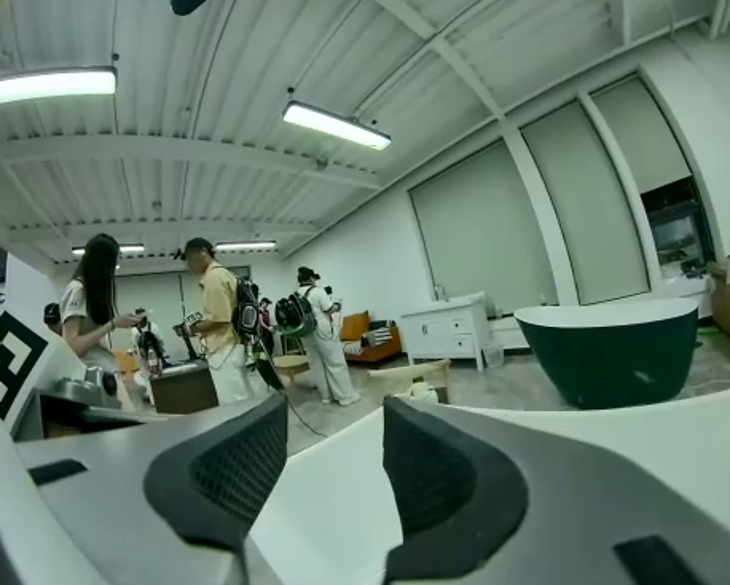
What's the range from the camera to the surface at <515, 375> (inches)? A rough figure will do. 86
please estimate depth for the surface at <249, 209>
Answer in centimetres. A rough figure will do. 350
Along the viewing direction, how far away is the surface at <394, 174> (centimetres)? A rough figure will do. 334
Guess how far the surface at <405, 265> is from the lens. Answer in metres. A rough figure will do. 3.76
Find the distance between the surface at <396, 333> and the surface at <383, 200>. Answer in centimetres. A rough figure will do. 222
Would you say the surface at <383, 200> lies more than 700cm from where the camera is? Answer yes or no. no
